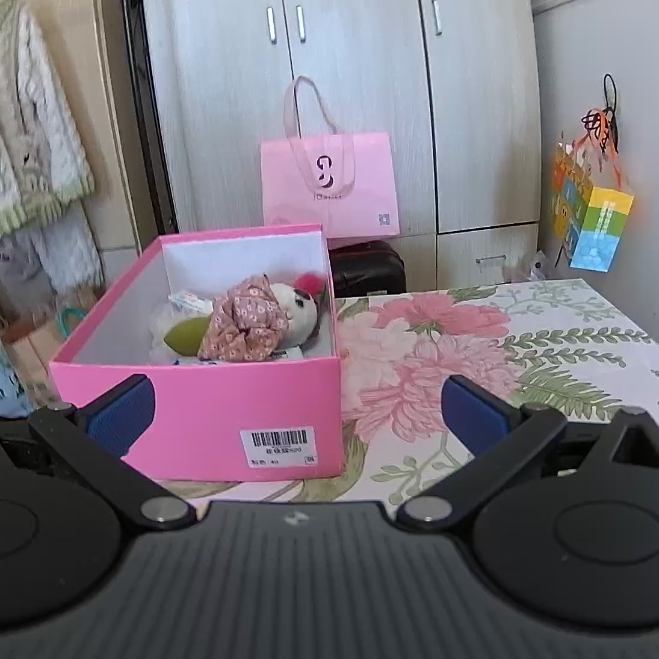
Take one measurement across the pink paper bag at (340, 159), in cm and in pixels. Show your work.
Actual span ≈ 31.1 cm
Edge pixels: (260, 166), (391, 155)
Span in the image = √((391 − 260)² + (166 − 155)²) = 131 px
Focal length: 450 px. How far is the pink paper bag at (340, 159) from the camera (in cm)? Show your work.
Distance = focal length × actual span ÷ span in the image = 450 × 31.1 ÷ 131 = 106.8 cm
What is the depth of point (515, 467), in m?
0.069
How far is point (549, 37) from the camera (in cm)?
97.6
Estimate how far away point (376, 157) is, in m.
1.023
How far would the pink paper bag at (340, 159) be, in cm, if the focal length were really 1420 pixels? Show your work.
Distance = focal length × actual span ÷ span in the image = 1420 × 31.1 ÷ 131 = 337.1 cm
